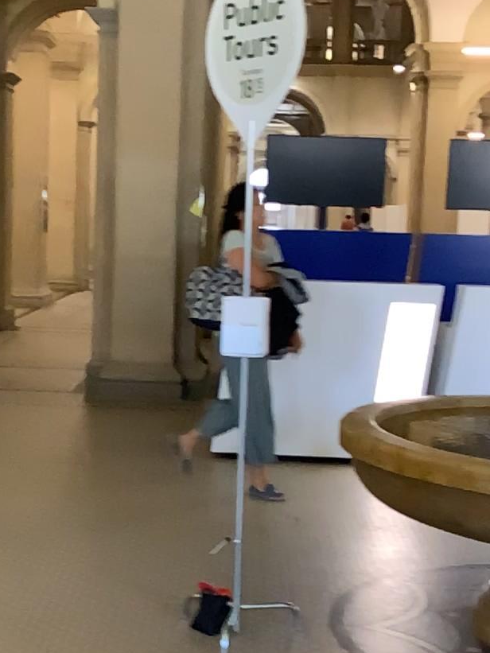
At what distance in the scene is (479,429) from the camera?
4.71 m

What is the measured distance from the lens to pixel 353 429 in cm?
464

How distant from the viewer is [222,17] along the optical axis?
15.6 feet

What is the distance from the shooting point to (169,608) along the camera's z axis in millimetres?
4961
